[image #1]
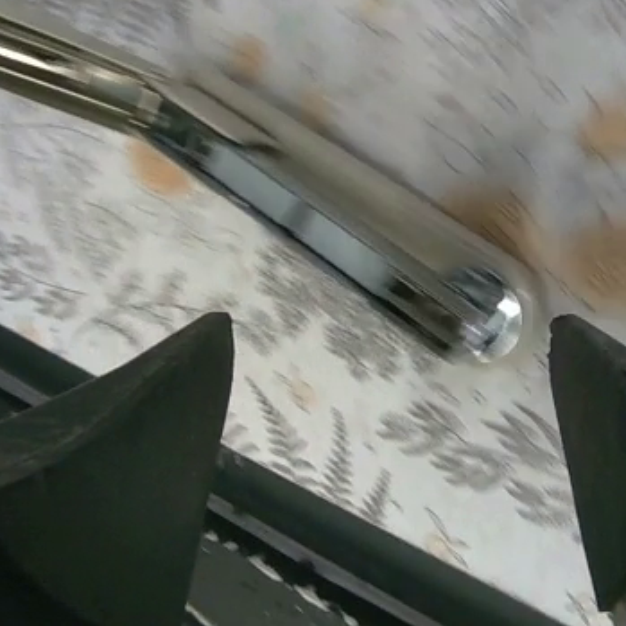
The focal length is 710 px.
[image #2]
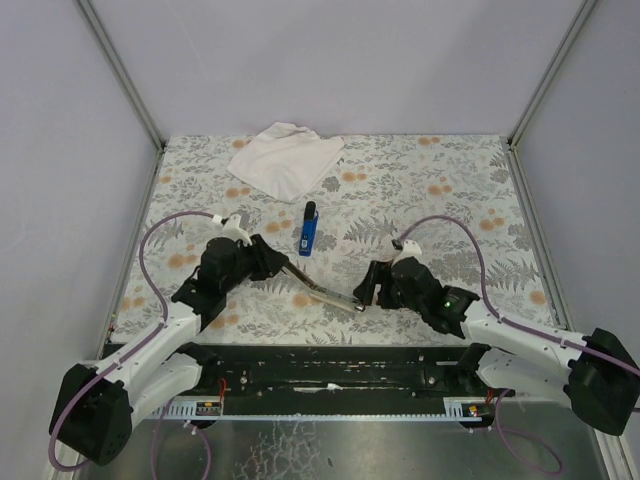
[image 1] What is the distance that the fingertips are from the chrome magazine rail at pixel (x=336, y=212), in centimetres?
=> around 7.0cm
